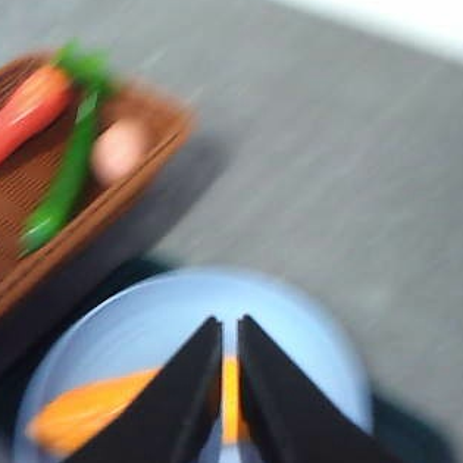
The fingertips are 29.4 centimeters off the table.
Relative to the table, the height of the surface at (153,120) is 5.5 centimeters.
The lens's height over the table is 39.9 centimeters.
